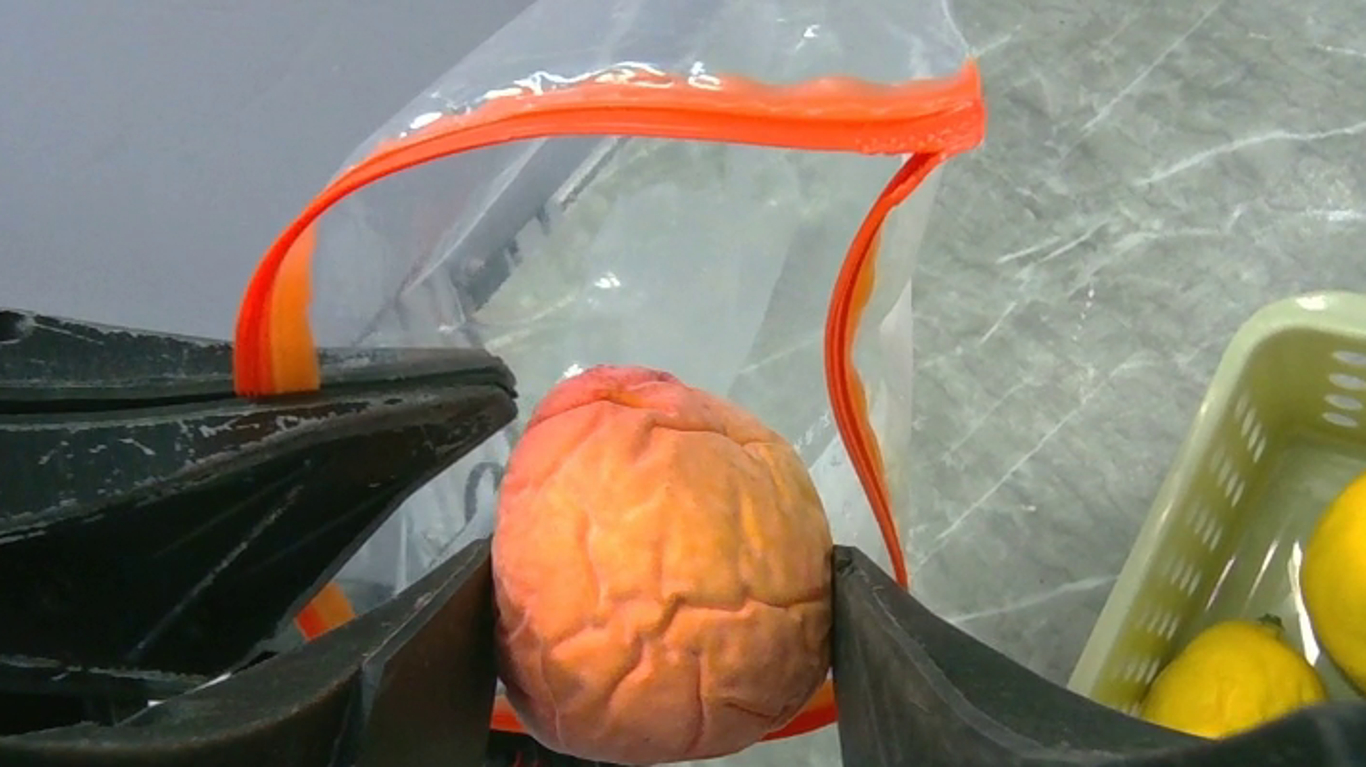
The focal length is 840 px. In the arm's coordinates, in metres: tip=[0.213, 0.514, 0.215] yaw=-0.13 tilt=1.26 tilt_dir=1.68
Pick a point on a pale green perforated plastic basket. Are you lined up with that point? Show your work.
Pale green perforated plastic basket: pixel (1353, 382)
Going straight down, the gripper lands at: (667, 560)
Gap right in the picture: about 0.112 m
Gap up in the picture: about 0.056 m
Picture right, in the arm's axes = (cos(yaw), sin(yaw)) = (cos(-0.13), sin(-0.13)) = (0.992, -0.130)
Picture up, in the arm's axes = (-sin(yaw), cos(yaw)) = (0.130, 0.992)
Move = gap right * picture right + gap up * picture up = 0.112 * (0.992, -0.130) + 0.056 * (0.130, 0.992) = (0.118, 0.041) m
Goal = tip + move = (0.213, 0.514) + (0.118, 0.041) = (0.331, 0.555) m
Distance to move = sqrt(0.118^2 + 0.041^2) = 0.125 m
Lined up (within 0.02 m)? 0.125 >= 0.02, so no
